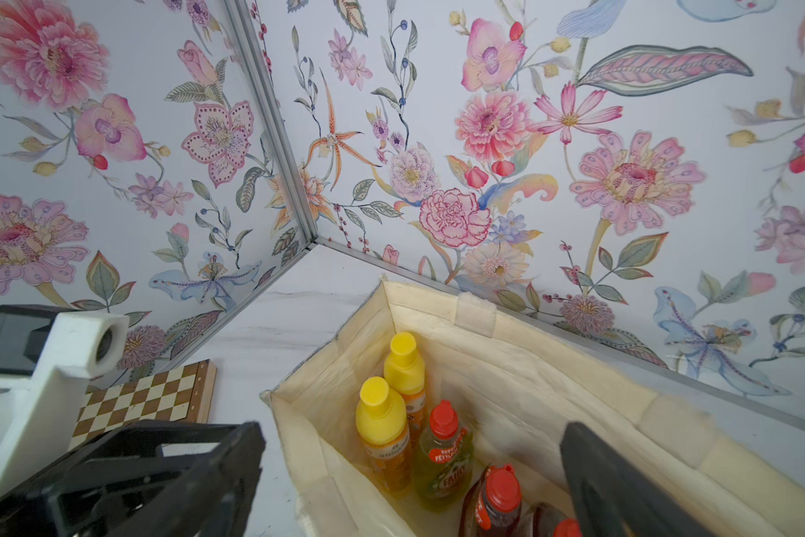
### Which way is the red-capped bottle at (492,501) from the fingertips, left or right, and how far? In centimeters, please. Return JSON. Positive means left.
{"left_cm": -7.0}

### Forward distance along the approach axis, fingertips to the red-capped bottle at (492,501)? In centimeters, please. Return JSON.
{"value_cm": 9.3}

